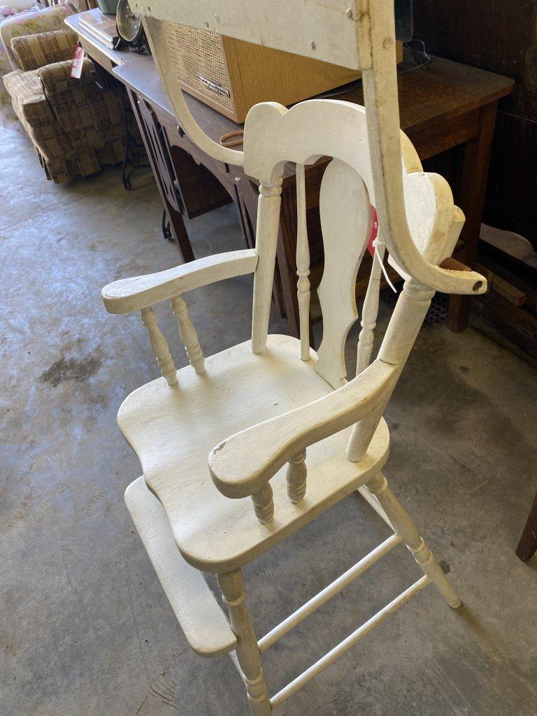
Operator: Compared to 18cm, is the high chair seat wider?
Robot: Yes
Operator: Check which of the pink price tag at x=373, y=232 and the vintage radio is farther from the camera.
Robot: vintage radio
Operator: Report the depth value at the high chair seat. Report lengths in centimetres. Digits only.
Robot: 110.3
